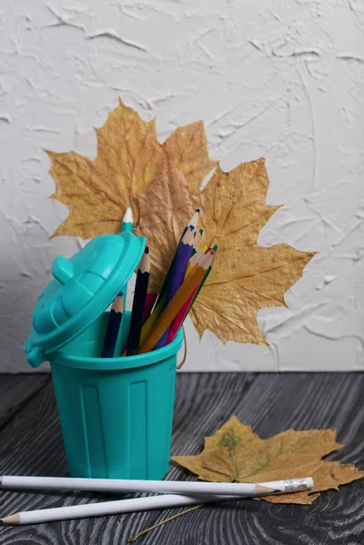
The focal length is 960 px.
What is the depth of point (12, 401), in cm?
79.1
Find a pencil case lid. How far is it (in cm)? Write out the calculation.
Position in the image: (81, 292)
Edges: (26, 358), (131, 232)
Span in the image = sqrt((131 - 26)^2 + (358 - 232)^2) = 164 px
True span ≈ 10.0 cm
Depth = focal length * true span / span in the image = 960 * 10.0 / 164 = 58.5 cm
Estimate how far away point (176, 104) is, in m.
0.802
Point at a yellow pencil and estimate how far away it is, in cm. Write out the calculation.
Position in the image: (176, 302)
Edges: (141, 353), (213, 251)
Span in the image = sqrt((213 - 141)^2 + (353 - 251)^2) = 125 px
True span ≈ 8.1 cm
Depth = focal length * true span / span in the image = 960 * 8.1 / 125 = 62.2 cm
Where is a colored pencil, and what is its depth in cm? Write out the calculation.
Position in the image: (177, 274)
Edges: (158, 347), (189, 229)
Span in the image = sqrt((189 - 158)^2 + (347 - 229)^2) = 122 px
True span ≈ 8.0 cm
Depth = focal length * true span / span in the image = 960 * 8.0 / 122 = 63.0 cm
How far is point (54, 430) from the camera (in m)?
0.738
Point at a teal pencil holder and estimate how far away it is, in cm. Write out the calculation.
Position in the image: (94, 383)
Edges: (77, 252), (128, 478)
Span in the image = sqrt((128 - 77)^2 + (478 - 252)^2) = 232 px
True span ≈ 15.0 cm
Depth = focal length * true span / span in the image = 960 * 15.0 / 232 = 62.1 cm
